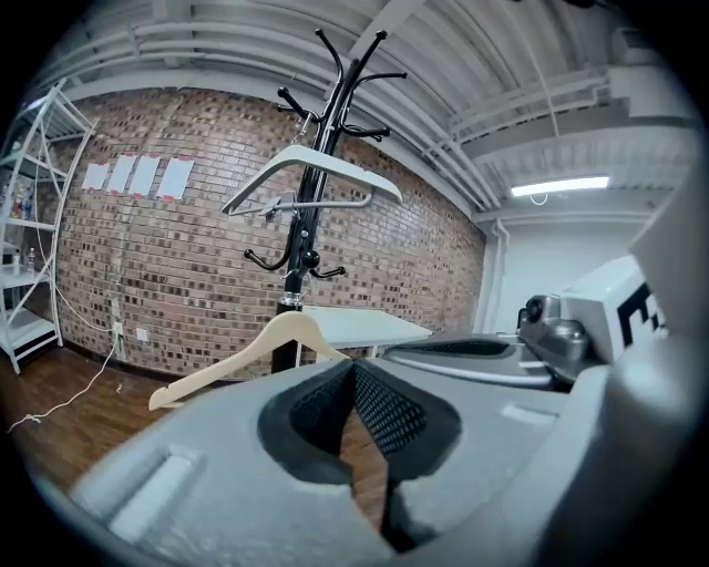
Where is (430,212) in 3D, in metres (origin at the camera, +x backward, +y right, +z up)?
(-1.939, 0.967, 0.843)

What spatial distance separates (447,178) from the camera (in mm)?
2076

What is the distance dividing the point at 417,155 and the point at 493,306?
278.1 centimetres

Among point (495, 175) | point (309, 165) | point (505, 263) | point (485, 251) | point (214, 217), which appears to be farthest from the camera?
point (485, 251)

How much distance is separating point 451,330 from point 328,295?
7.217 feet

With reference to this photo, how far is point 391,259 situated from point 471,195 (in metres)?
1.81

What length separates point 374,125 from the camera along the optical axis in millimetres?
1334

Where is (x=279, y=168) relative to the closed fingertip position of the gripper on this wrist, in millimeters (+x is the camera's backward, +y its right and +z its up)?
(-164, -151, 265)

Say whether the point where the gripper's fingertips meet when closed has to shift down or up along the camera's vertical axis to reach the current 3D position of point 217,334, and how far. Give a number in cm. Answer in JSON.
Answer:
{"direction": "down", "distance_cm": 34.5}

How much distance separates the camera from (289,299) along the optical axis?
0.30m

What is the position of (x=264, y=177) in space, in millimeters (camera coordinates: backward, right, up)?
(-289, -184, 207)

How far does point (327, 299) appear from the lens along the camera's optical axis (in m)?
1.35

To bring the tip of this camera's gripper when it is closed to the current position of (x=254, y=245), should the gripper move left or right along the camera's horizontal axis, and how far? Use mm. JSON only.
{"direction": "left", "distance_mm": 694}

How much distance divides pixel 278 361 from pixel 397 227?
64.91 inches

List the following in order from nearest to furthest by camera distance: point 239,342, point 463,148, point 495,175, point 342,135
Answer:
point 239,342 → point 342,135 → point 463,148 → point 495,175

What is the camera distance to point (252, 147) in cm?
93.4

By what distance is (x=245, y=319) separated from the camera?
1.05 m

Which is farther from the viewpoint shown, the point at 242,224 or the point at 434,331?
the point at 434,331

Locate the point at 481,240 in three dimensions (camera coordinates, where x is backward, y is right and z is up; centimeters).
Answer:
(-283.3, 253.5, 75.0)

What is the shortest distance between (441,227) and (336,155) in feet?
5.30

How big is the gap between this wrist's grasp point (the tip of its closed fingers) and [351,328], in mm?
884

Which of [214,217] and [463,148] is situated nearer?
[214,217]

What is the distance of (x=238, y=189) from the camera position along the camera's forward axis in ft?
3.10

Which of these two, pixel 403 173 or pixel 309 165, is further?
pixel 403 173

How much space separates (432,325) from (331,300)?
1.55 metres

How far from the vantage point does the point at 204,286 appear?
0.90m

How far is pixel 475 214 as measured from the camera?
2.51m
